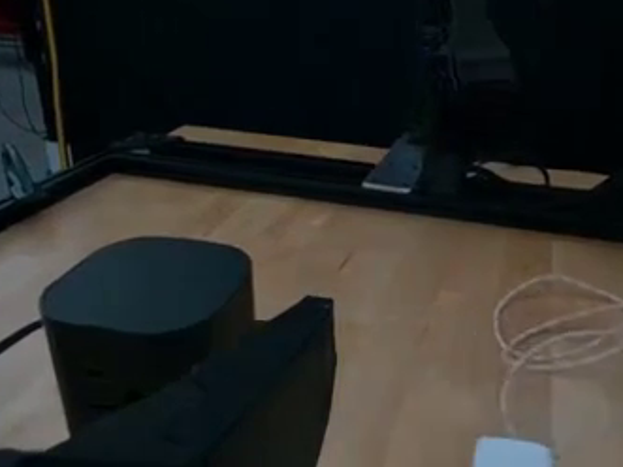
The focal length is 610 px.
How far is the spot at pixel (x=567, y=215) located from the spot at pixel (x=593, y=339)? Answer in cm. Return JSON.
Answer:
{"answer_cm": 18.0}
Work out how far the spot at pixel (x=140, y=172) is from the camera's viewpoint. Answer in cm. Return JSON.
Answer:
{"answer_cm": 70.6}
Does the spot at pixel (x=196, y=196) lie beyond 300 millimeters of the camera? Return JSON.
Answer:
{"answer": true}
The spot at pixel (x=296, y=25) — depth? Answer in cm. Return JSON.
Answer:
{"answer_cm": 115.8}
